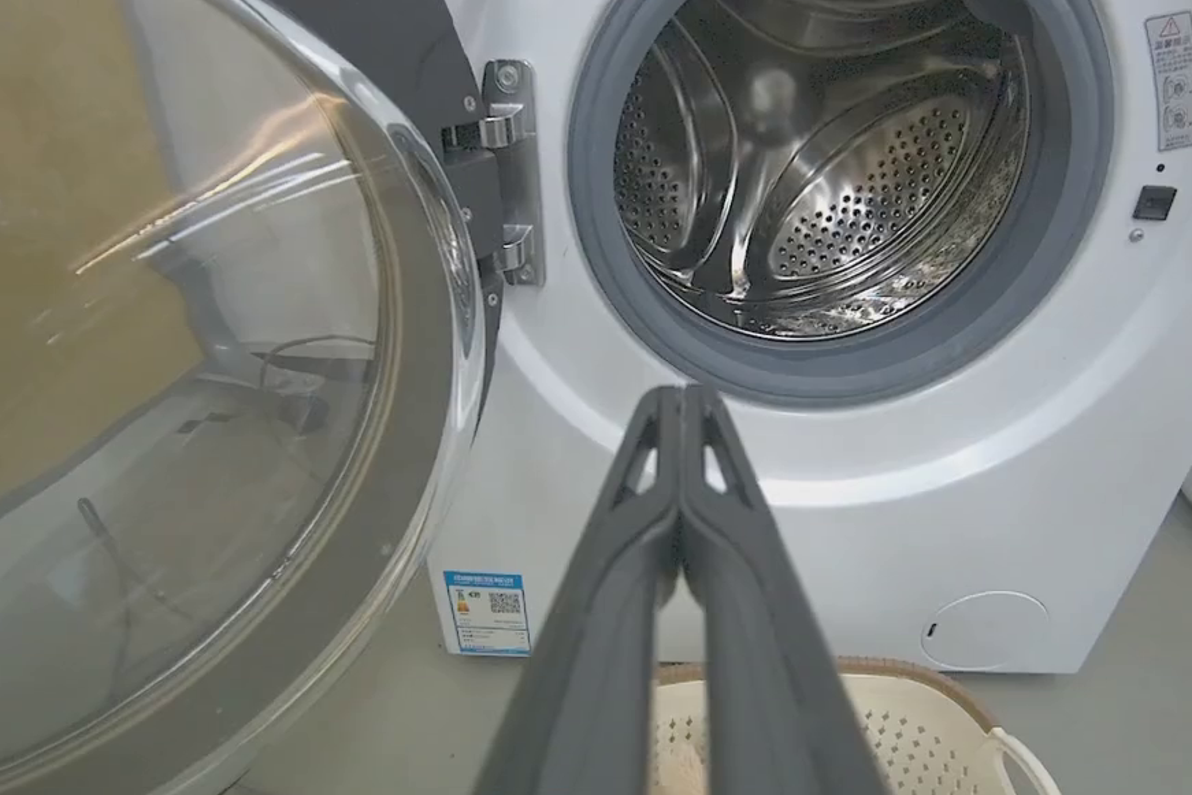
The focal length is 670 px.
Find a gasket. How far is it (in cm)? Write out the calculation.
Pixel: (606, 234)
Edges: (568, 149), (1110, 149)
Apparent size = 1110 - 568 = 542 px
True size ≈ 33.7 cm
Depth = focal length · true size / apparent size = 670 · 33.7 / 542 = 41.7 cm
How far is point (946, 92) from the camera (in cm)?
68.0
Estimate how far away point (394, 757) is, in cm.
57.7
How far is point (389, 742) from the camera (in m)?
0.588
